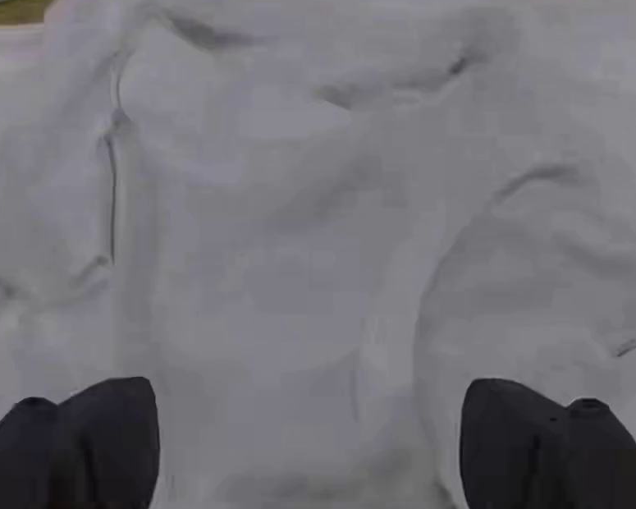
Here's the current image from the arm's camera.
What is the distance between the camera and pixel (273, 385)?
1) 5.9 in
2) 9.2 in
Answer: 1
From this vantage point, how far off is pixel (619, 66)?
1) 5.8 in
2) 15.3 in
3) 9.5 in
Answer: 3
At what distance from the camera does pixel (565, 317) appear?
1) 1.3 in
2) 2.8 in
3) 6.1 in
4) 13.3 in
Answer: 3
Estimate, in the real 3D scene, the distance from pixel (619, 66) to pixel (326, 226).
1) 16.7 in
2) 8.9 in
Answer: 2
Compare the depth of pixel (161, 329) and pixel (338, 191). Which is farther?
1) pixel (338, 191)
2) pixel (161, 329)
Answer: 1
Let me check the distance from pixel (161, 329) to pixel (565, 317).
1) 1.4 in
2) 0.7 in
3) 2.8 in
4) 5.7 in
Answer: 4
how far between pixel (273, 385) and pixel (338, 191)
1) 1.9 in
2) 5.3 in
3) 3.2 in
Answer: 3
